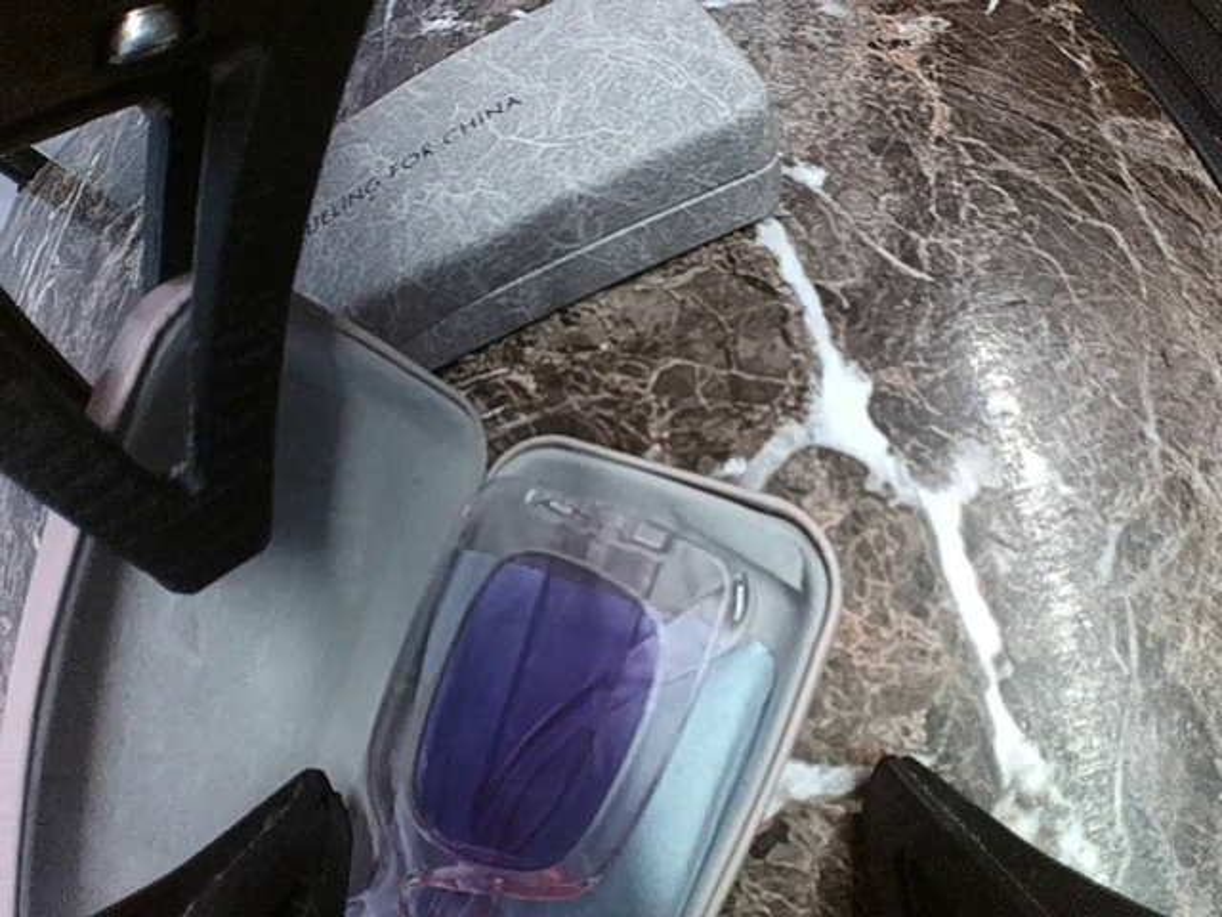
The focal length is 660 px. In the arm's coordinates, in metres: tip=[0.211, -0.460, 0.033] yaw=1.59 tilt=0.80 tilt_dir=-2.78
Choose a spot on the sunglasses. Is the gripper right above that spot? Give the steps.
Sunglasses: pixel (545, 717)
Where the gripper would land: (622, 801)
Error right in the image ≈ -0.012 m
Error up in the image ≈ 0.015 m
Image right, in the arm's axes = (cos(yaw), sin(yaw)) = (cos(1.59), sin(1.59)) = (-0.019, 1.000)
Image up, in the arm's axes = (-sin(yaw), cos(yaw)) = (-1.000, -0.019)
Move = error right × image right + error up × image up = -0.012 × (-0.019, 1.000) + 0.015 × (-1.000, -0.019) = (-0.015, -0.012) m
Target = tip + move = (0.211, -0.460) + (-0.015, -0.012) = (0.196, -0.472) m
Distance to move = √((-0.015)² + (-0.012)²) = 0.019 m
Lined up (within 0.02 m)? 0.019 < 0.02, so yes
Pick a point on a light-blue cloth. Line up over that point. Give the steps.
Light-blue cloth: pixel (716, 767)
Where the gripper would land: (622, 801)
Error right in the image ≈ 0.015 m
Error up in the image ≈ 0.006 m
Image right, in the arm's axes = (cos(yaw), sin(yaw)) = (cos(1.59), sin(1.59)) = (-0.019, 1.000)
Image up, in the arm's axes = (-sin(yaw), cos(yaw)) = (-1.000, -0.019)
Move = error right × image right + error up × image up = 0.015 × (-0.019, 1.000) + 0.006 × (-1.000, -0.019) = (-0.006, 0.015) m
Target = tip + move = (0.211, -0.460) + (-0.006, 0.015) = (0.205, -0.445) m
Distance to move = √((-0.006)² + 0.015²) = 0.016 m
Already lined up (within 0.02 m)? 0.016 < 0.02, so yes
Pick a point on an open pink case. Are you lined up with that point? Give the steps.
Open pink case: pixel (812, 595)
Where the gripper would land: (622, 801)
Error right in the image ≈ 0.032 m
Error up in the image ≈ 0.033 m
Image right, in the arm's axes = (cos(yaw), sin(yaw)) = (cos(1.59), sin(1.59)) = (-0.019, 1.000)
Image up, in the arm's axes = (-sin(yaw), cos(yaw)) = (-1.000, -0.019)
Move = error right × image right + error up × image up = 0.032 × (-0.019, 1.000) + 0.033 × (-1.000, -0.019) = (-0.034, 0.031) m
Target = tip + move = (0.211, -0.460) + (-0.034, 0.031) = (0.177, -0.429) m
Distance to move = √((-0.034)² + 0.031²) = 0.046 m
Lined up (within 0.02 m)? 0.046 ≥ 0.02, so no
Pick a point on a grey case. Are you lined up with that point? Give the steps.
Grey case: pixel (556, 155)
Where the gripper would land: (622, 801)
Error right in the image ≈ -0.002 m
Error up in the image ≈ 0.113 m
Image right, in the arm's axes = (cos(yaw), sin(yaw)) = (cos(1.59), sin(1.59)) = (-0.019, 1.000)
Image up, in the arm's axes = (-sin(yaw), cos(yaw)) = (-1.000, -0.019)
Move = error right × image right + error up × image up = -0.002 × (-0.019, 1.000) + 0.113 × (-1.000, -0.019) = (-0.113, -0.004) m
Target = tip + move = (0.211, -0.460) + (-0.113, -0.004) = (0.098, -0.464) m
Distance to move = √((-0.113)² + (-0.004)²) = 0.113 m
Lined up (within 0.02 m)? 0.113 ≥ 0.02, so no
